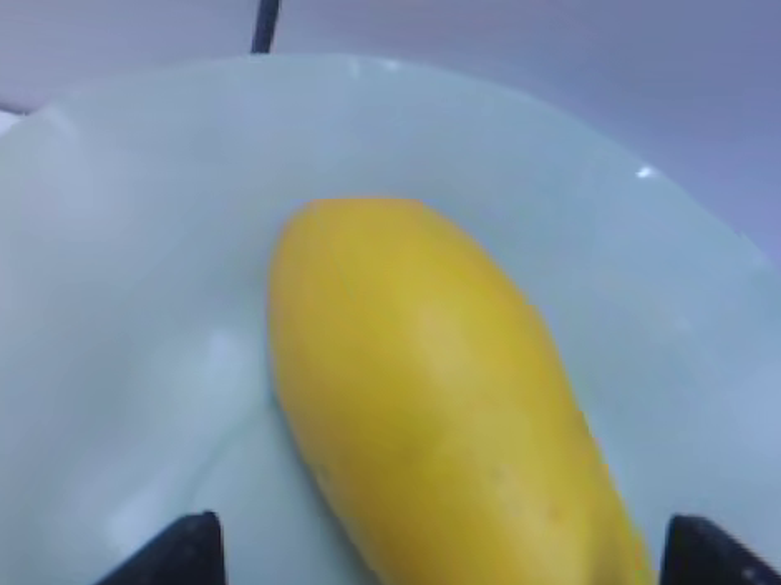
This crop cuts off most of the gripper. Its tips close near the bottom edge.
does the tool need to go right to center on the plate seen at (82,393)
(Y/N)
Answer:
N
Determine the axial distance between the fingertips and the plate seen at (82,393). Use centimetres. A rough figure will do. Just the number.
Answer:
4
